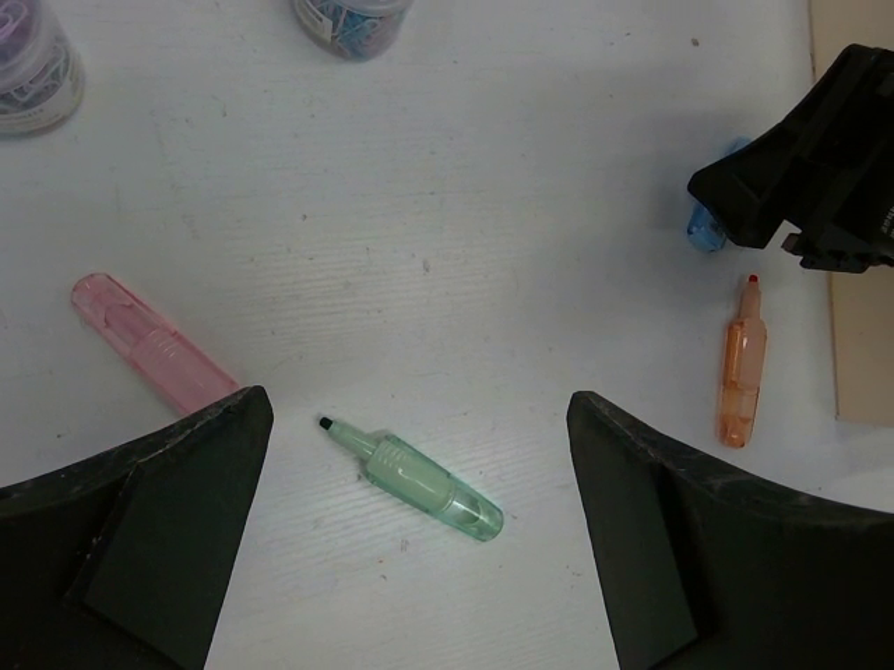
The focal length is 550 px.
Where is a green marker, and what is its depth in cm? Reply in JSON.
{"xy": [401, 471], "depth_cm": 28.0}
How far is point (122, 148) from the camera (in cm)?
25.4
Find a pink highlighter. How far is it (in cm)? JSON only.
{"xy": [169, 362], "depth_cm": 24.8}
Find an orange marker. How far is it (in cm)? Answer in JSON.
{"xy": [746, 334], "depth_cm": 36.2}
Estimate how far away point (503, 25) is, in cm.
32.2
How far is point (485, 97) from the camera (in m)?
0.32
